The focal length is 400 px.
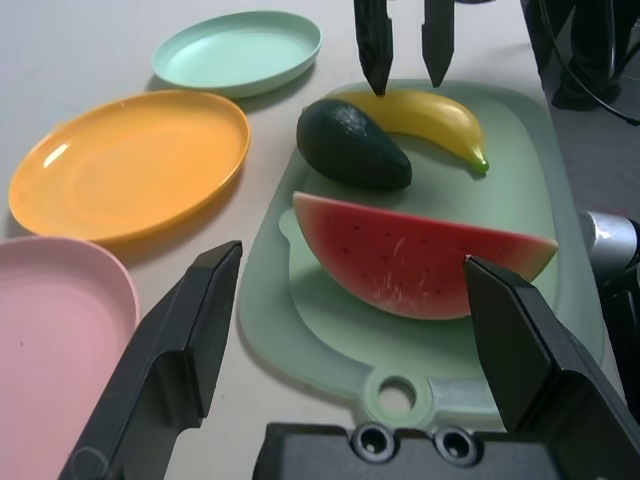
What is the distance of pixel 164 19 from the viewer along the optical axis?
1.859 feet

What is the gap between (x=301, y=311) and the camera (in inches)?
9.63

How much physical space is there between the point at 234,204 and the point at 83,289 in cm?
12.2

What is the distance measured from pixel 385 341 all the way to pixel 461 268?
0.202 feet

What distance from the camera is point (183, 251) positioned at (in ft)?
0.95

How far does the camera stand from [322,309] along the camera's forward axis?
0.24 m

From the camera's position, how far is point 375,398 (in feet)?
0.67

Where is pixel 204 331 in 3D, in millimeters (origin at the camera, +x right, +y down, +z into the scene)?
(-26, 20, 89)

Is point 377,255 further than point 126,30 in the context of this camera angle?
No

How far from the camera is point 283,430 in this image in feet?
0.20

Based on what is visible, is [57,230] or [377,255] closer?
[377,255]

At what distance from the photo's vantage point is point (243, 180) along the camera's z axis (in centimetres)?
33.6

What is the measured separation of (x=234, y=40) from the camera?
50.4 cm

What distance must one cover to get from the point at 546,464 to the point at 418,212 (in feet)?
0.79

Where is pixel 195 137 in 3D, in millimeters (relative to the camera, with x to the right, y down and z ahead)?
(-119, -101, 379)

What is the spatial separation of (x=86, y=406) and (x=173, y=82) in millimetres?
335

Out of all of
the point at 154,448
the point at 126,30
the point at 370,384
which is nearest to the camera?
the point at 154,448

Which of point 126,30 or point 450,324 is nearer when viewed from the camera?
point 450,324

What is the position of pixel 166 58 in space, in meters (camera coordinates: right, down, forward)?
(-0.183, -0.220, 0.469)

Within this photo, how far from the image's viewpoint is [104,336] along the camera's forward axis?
24.2 cm

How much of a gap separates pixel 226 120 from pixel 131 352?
1.109 ft

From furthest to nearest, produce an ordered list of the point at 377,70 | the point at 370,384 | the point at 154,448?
1. the point at 377,70
2. the point at 370,384
3. the point at 154,448

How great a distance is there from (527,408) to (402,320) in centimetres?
14.6
